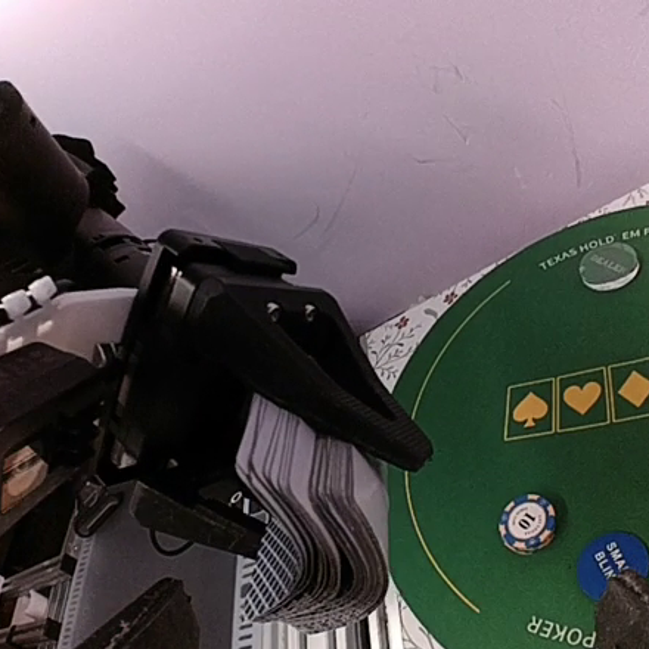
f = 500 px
Q: Would a gripper starting at the left edge of the image have more or less risk of hitting the green round disc seen at (609, 266) than one at the right edge?
A: less
Q: Sorting the blue disc seen at (618, 552) and the green round disc seen at (609, 266) by pixel row counted from the top, smallest first, which ends up first in the list: the blue disc seen at (618, 552) or the green round disc seen at (609, 266)?
A: the green round disc
